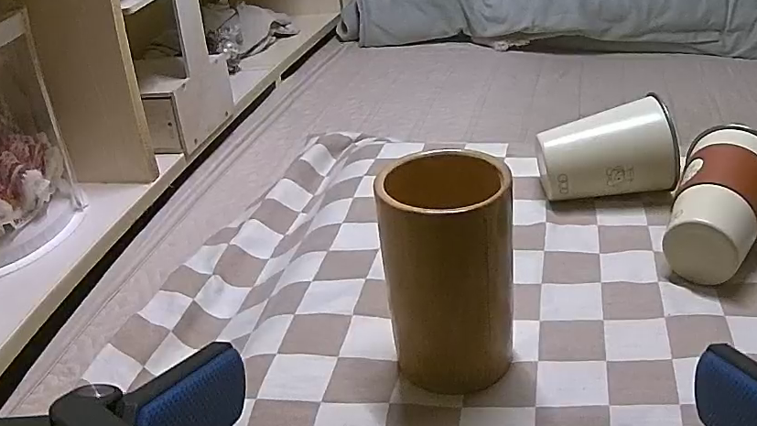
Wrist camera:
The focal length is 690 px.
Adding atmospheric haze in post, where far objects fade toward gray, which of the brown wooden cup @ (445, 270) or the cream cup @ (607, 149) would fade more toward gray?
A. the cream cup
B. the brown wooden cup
A
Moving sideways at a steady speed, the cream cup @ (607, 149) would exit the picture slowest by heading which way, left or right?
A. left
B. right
A
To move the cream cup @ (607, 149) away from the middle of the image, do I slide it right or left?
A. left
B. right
B
